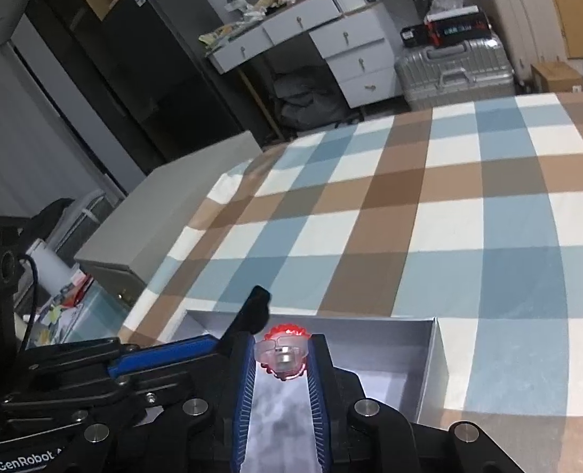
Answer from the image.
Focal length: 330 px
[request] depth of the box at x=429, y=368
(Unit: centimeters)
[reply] 11.8
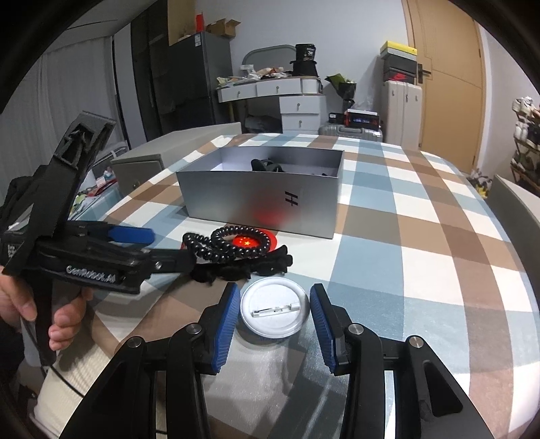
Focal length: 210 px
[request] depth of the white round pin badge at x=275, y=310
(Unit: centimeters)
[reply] 12.0
